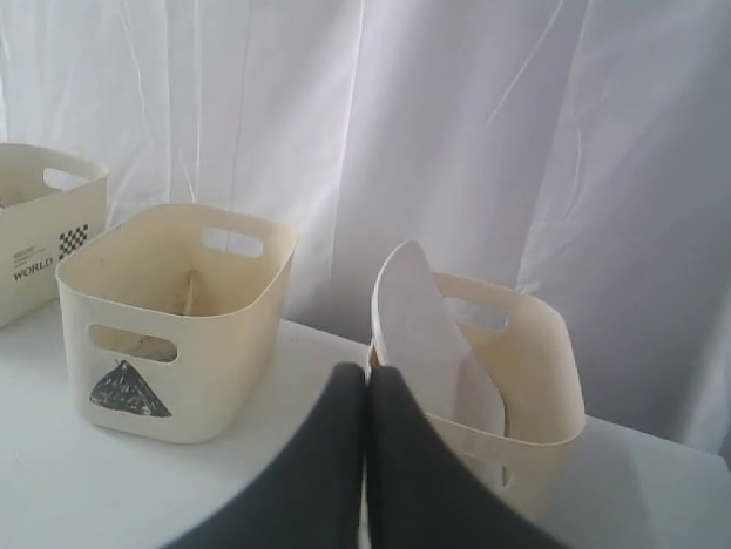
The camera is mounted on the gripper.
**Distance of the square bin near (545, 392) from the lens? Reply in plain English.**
Seen from the camera, the square bin near (545, 392) lies at a depth of 0.585 m.

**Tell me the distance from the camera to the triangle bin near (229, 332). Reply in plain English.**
The picture puts the triangle bin near (229, 332) at a depth of 0.508 m.

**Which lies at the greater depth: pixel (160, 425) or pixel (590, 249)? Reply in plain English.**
Checking pixel (160, 425) against pixel (590, 249), the farther from the camera turns out to be pixel (590, 249).

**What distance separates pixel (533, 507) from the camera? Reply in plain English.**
In camera coordinates, pixel (533, 507) has a depth of 0.440 m.

